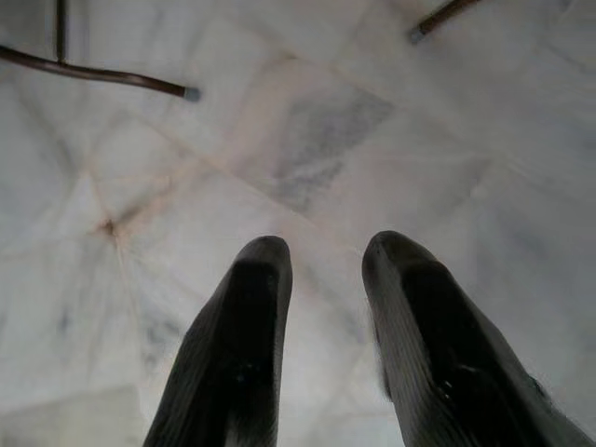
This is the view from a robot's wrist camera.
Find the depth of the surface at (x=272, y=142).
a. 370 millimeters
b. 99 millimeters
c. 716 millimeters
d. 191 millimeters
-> c
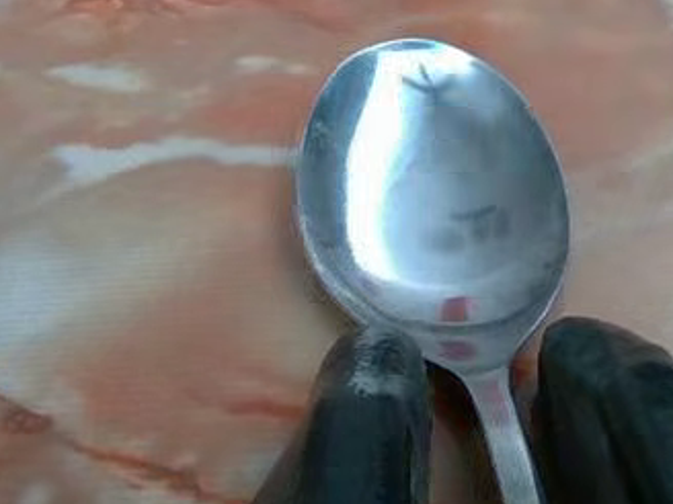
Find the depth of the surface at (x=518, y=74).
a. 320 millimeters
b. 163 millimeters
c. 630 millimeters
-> b
